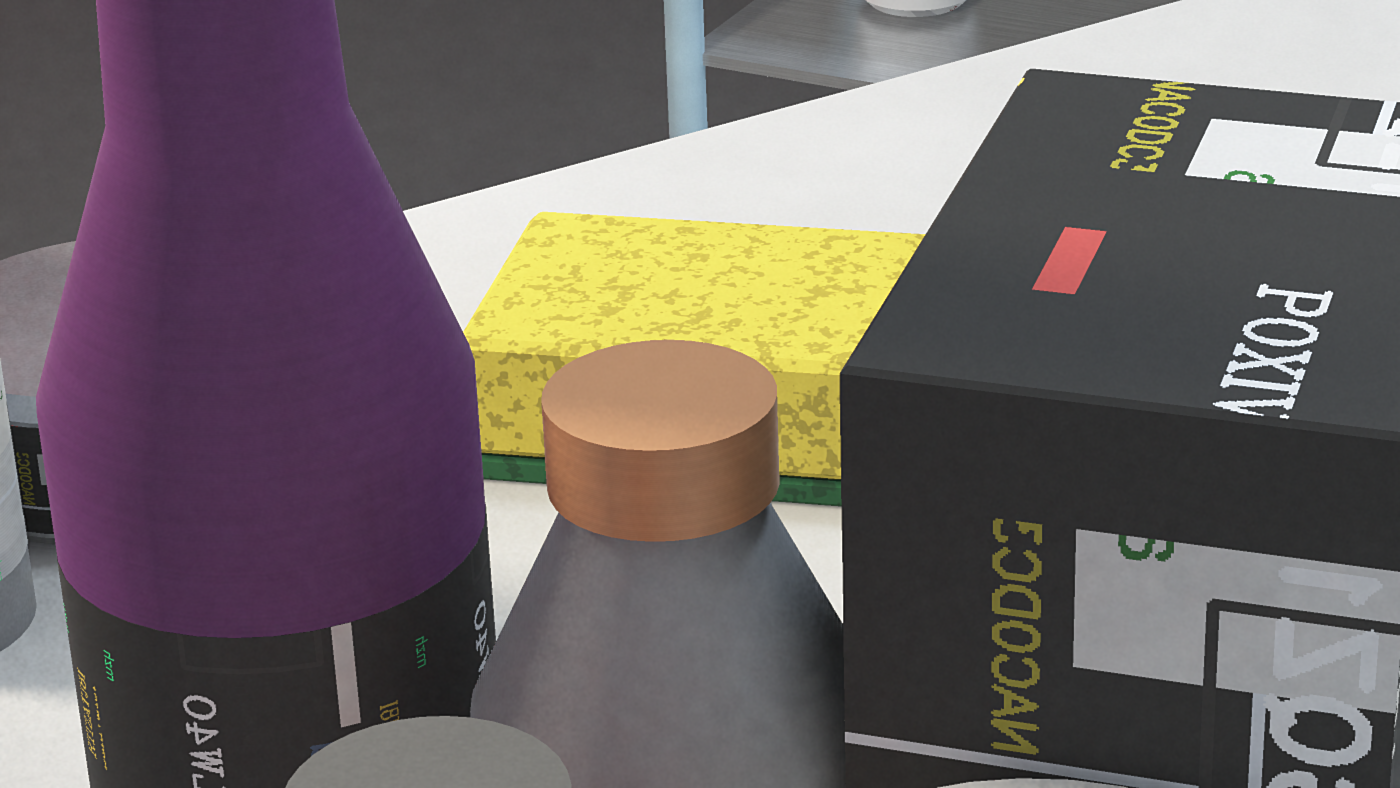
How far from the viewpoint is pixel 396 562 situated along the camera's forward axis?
0.442 metres

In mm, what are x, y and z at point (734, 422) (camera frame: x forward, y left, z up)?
(413, -4, -4)

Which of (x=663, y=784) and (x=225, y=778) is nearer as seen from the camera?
(x=663, y=784)

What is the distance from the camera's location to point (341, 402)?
43.0 cm

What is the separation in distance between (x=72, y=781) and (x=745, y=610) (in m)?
0.234

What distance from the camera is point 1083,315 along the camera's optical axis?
0.404 m

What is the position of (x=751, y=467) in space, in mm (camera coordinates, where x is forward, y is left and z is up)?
(414, -6, -9)

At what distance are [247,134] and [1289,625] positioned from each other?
0.144 m

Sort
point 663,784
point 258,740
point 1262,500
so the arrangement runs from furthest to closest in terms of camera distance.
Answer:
point 258,740
point 663,784
point 1262,500

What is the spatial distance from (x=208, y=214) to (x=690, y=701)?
8.7 centimetres

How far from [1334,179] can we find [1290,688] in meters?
0.077

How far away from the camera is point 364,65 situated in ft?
9.975

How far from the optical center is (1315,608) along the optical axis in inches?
15.30

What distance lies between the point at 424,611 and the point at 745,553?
0.172 feet

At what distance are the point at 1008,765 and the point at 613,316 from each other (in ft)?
0.986

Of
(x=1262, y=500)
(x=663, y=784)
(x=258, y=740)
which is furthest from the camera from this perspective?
(x=258, y=740)

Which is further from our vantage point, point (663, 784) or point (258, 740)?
point (258, 740)

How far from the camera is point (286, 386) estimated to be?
0.427m

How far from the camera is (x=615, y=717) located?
41.8cm

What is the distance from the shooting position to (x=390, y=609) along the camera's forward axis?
0.444m

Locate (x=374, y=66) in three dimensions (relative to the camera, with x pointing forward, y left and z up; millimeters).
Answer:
(3037, 299, 301)

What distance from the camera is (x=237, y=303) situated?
1.392 ft

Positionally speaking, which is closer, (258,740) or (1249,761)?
(1249,761)
